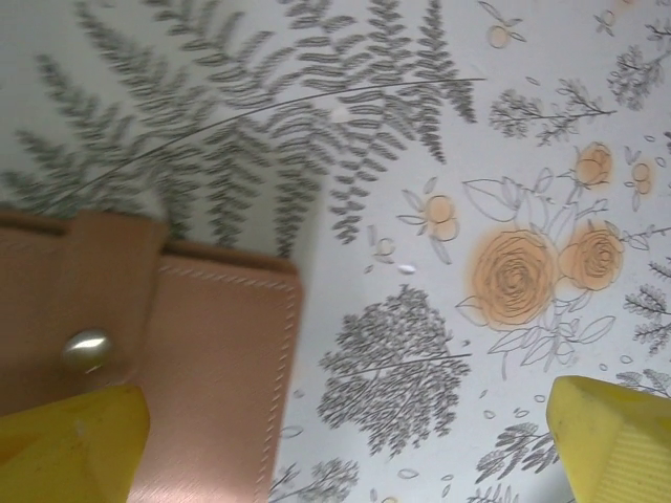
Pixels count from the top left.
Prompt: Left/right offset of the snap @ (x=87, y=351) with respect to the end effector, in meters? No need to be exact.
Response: 0.06 m left

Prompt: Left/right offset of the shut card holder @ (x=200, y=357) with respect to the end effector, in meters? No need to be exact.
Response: 0.04 m left

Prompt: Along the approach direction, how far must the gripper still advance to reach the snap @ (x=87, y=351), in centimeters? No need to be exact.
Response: approx. 1 cm

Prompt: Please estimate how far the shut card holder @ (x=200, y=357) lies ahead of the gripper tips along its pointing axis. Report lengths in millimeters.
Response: approx. 18 mm

